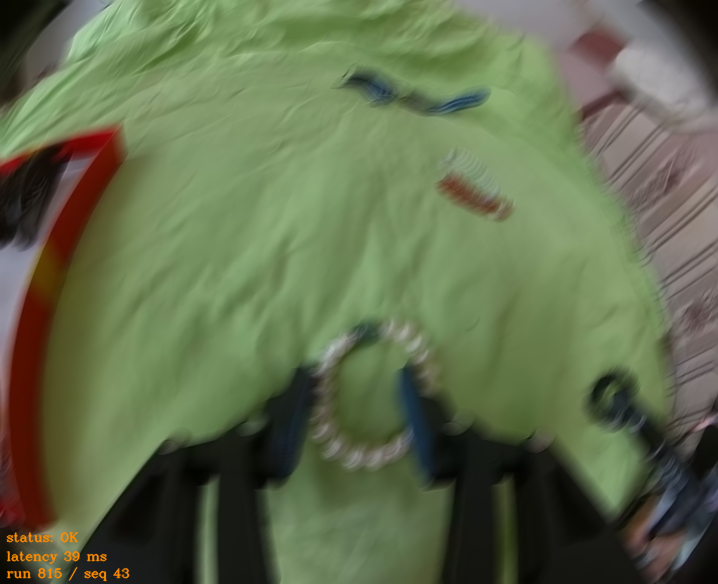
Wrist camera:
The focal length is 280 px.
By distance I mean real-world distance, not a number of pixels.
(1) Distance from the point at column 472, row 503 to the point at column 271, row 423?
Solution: 63 mm.
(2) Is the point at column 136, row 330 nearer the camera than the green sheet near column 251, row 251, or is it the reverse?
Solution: The point at column 136, row 330.
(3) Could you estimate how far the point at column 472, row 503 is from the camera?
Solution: 47 mm.
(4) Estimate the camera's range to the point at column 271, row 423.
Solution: 79 mm.
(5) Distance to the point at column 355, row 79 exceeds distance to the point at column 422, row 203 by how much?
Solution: 65 mm.
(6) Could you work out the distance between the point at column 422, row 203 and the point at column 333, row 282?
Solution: 104 mm.
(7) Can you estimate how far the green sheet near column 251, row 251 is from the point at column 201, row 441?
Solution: 97 mm.
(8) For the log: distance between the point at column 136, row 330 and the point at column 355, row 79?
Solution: 345 mm.
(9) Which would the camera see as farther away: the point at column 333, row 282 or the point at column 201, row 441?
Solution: The point at column 333, row 282.
